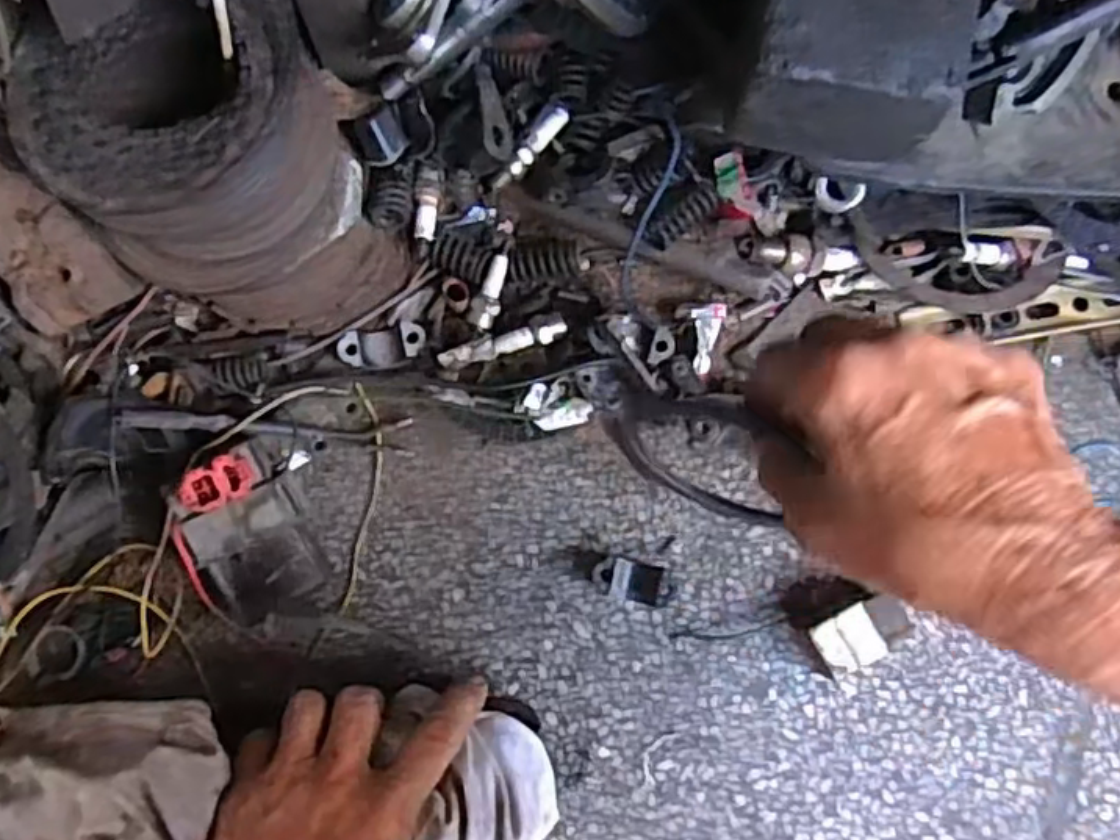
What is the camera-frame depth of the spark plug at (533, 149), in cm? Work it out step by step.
Edge pixels: (565, 105), (494, 190)
Actual size across the line of sight ≈ 5.6 cm
Apparent size = √((565 - 494)² + (190 - 105)²) = 111 px
Focal length ≈ 920 px
Depth = focal length · actual size / apparent size = 920 · 5.6 / 111 = 46.4 cm
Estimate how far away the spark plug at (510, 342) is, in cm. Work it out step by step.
Edge pixels: (440, 366), (567, 323)
Actual size across the line of sight ≈ 6.8 cm
Apparent size = √((567 - 440)² + (366 - 323)²) = 134 px
Depth = focal length · actual size / apparent size = 920 · 6.8 / 134 = 46.7 cm
